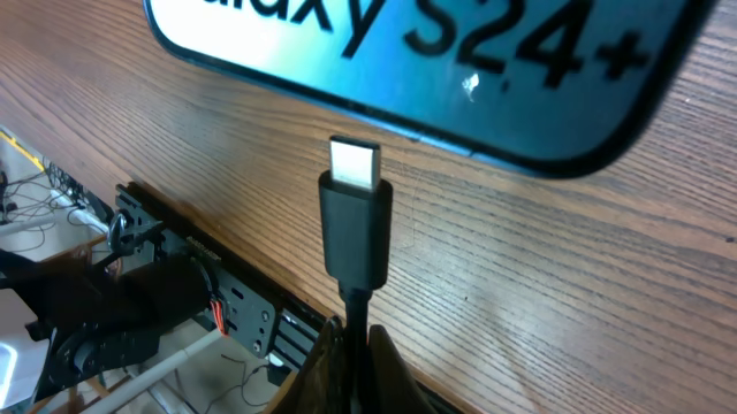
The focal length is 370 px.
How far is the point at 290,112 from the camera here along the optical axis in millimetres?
294

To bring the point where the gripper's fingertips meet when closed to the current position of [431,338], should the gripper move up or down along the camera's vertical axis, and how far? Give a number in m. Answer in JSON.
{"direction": "down", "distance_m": 0.067}

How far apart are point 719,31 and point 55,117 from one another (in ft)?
2.12

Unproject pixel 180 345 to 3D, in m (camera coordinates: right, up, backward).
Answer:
(-0.922, -0.700, -1.853)

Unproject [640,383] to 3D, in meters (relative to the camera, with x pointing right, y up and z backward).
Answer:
(0.163, -0.106, -0.219)

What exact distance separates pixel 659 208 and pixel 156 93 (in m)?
0.42

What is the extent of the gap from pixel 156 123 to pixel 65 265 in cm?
17.3

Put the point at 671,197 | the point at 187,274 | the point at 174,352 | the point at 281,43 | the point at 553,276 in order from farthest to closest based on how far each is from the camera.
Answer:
the point at 174,352 → the point at 187,274 → the point at 553,276 → the point at 671,197 → the point at 281,43

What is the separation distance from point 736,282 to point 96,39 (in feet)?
1.84

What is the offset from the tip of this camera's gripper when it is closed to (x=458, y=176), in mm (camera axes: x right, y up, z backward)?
(61, 54, -146)

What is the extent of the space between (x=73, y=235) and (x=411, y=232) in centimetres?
301.0

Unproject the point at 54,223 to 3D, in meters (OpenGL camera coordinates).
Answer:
(-2.138, -0.126, -2.549)

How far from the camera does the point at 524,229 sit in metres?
0.23

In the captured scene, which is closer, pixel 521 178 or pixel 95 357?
pixel 521 178

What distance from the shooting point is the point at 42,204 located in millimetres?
2518

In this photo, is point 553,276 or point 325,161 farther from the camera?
point 325,161

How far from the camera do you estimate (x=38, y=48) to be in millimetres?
459

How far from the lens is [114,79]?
0.40 m

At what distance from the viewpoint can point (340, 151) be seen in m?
0.07

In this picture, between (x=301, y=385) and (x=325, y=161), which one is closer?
(x=301, y=385)

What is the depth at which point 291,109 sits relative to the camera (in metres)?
0.29

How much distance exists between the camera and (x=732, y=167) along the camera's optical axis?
175mm

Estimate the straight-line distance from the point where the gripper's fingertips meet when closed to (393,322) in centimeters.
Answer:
21.2

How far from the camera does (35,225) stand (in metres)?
2.52

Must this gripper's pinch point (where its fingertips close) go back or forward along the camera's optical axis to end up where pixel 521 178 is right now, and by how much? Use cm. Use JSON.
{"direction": "forward", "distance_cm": 12.8}

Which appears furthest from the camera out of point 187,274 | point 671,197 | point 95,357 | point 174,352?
point 174,352

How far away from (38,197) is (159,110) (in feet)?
9.62
